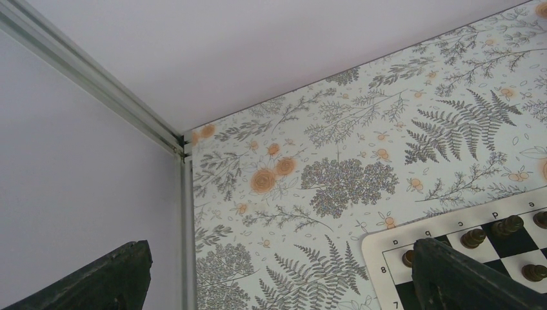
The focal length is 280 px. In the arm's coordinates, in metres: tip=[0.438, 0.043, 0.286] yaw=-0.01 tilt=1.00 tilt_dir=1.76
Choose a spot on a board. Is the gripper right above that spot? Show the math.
Board: at (506, 254)
Spot straight below the gripper: (352, 300)
Error right in the image ≈ 0.164 m
Error up in the image ≈ 0.039 m
Image right, in the arm's axes = (cos(yaw), sin(yaw)) = (cos(-0.01), sin(-0.01)) = (1.000, -0.010)
Image up, in the arm's axes = (-sin(yaw), cos(yaw)) = (0.010, 1.000)
Move = error right · image right + error up · image up = 0.164 · (1.000, -0.010) + 0.039 · (0.010, 1.000) = (0.164, 0.037) m
Target = tip + move = (0.438, 0.043) + (0.164, 0.037) = (0.602, 0.080) m
Distance to move = √(0.164² + 0.037²) = 0.168 m
Lined up (within 0.02 m)? 0.168 ≥ 0.02, so no
